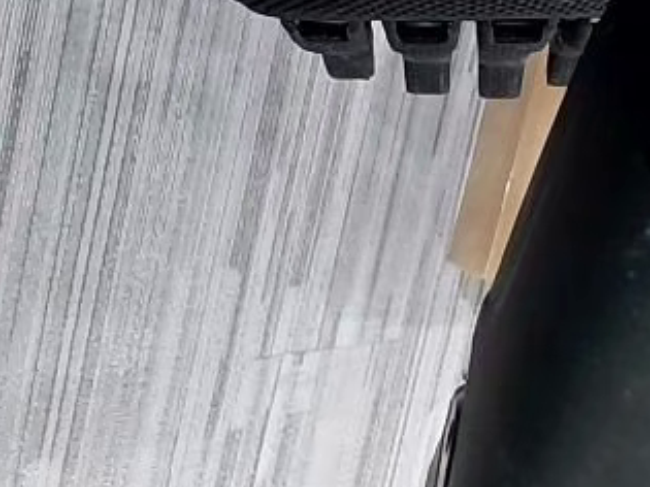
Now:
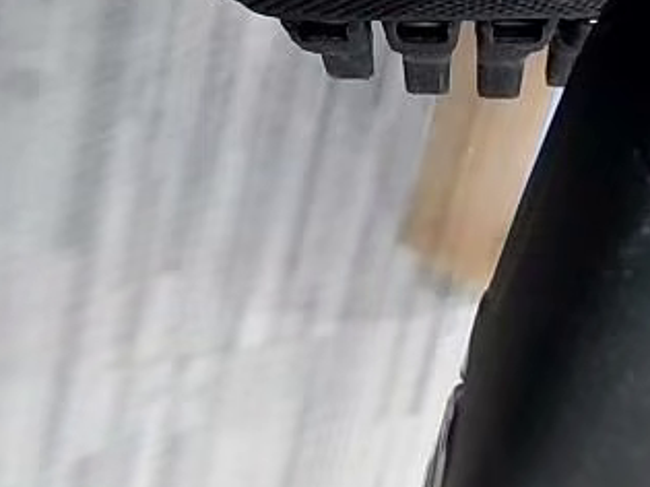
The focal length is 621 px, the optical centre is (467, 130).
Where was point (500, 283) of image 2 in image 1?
on the gripper
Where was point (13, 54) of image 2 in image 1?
[224, 120]
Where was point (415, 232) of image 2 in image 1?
[463, 250]
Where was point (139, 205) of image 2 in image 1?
[285, 230]
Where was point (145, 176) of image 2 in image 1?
[291, 208]
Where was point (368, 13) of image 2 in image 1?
on the gripper
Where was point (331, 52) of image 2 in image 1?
on the gripper
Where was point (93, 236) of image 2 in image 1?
[255, 254]
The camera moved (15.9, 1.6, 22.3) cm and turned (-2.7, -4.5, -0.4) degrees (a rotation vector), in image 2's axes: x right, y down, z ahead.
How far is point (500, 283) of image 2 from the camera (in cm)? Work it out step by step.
In image 1: it moves with the camera, so can't triangulate
Estimated depth ≈ 8.5 cm
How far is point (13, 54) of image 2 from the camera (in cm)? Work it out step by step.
In image 1: (224, 120)
Lens distortion: small
Corrected for the turn = (224, 120) rotated by (2.7, 4.5, 0.4) degrees = (278, 90)
Parallax in x = 278 − 13 = 265 px
Pixels from centre = 278 − 467 = -189 px
Depth = (focal length × move right − pixels from centre × move ahead) ÷ parallax = (621 × 15.9 − (-189) × 22.3) ÷ 265 = (9873.9 − (-4214.7)) ÷ 265 = 14088.6 ÷ 265 = 53.2 cm
